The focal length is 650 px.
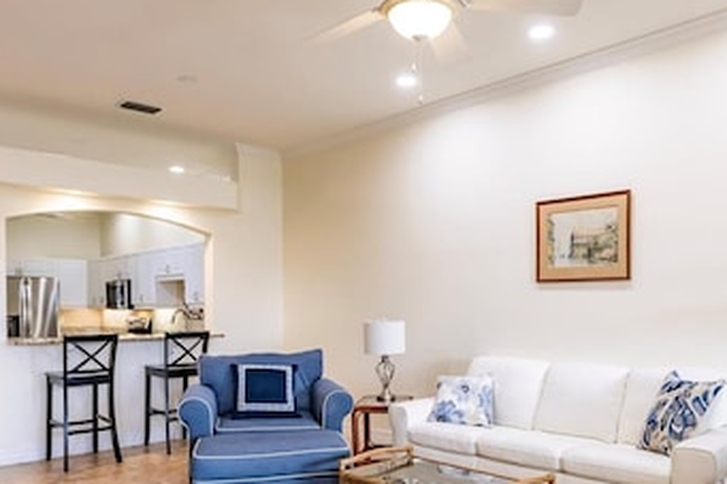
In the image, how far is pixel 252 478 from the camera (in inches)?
144

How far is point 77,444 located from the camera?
239 inches

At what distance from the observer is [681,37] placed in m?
4.04

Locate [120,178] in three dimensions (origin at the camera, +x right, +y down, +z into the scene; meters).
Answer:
(-2.11, -0.53, 6.19)

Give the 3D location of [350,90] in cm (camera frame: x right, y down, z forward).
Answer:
(-7, -116, 536)

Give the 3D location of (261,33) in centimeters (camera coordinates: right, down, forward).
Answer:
(-60, -126, 433)

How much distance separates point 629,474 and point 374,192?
12.2ft

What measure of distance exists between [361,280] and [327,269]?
555 mm

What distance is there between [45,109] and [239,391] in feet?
10.4

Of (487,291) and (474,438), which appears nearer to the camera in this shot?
(474,438)

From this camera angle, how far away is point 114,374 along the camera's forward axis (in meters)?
5.97

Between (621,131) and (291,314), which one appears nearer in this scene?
(621,131)

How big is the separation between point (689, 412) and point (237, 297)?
191 inches

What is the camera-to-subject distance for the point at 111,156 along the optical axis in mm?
6580

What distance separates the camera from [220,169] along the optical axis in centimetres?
725

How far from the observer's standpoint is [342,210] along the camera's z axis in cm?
662

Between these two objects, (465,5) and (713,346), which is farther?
(713,346)

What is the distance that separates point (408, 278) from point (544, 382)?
72.2 inches

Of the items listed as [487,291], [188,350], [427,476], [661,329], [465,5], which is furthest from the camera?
[188,350]

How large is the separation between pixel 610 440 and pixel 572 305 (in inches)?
42.3

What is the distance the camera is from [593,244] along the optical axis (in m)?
4.39

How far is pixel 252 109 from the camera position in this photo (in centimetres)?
592

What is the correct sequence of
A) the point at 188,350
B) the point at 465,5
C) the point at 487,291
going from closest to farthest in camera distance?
the point at 465,5 < the point at 487,291 < the point at 188,350
